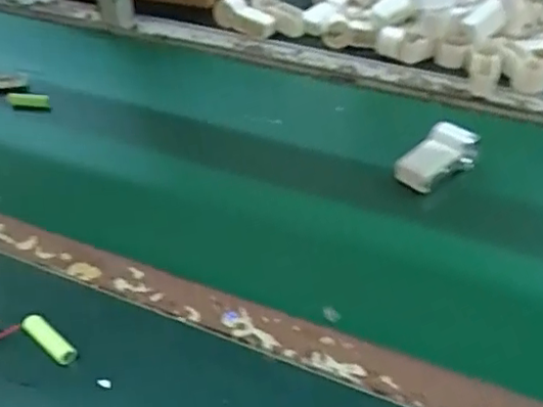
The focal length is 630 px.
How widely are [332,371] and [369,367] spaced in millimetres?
29

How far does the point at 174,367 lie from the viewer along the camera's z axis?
0.489m

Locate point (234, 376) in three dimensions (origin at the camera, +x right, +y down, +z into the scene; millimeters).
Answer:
(-29, 134, 486)

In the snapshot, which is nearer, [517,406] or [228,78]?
[517,406]

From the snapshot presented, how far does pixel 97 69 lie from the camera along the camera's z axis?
1179mm

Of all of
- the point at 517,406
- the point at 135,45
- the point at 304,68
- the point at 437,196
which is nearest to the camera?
the point at 517,406

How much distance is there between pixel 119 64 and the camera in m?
1.123

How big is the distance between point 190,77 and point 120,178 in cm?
34.2

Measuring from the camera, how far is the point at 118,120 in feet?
2.706

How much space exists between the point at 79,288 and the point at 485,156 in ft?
1.459

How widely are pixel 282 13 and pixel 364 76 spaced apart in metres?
0.186

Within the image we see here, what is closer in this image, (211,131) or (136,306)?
(136,306)

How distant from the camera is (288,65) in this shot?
919mm

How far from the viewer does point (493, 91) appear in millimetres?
776

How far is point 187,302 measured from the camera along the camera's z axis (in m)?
0.547

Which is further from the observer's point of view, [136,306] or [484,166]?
[484,166]

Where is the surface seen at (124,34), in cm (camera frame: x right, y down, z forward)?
(-24.3, -27.9, 103.3)

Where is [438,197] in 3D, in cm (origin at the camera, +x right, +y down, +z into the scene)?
(17.5, -0.6, 66.6)

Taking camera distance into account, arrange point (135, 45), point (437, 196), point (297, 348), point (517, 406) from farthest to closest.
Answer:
1. point (135, 45)
2. point (437, 196)
3. point (297, 348)
4. point (517, 406)

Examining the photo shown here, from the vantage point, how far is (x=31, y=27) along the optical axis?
1149 millimetres

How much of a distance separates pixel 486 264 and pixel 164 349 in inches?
12.19

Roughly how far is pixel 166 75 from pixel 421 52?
446 millimetres

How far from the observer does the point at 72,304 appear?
0.547 meters
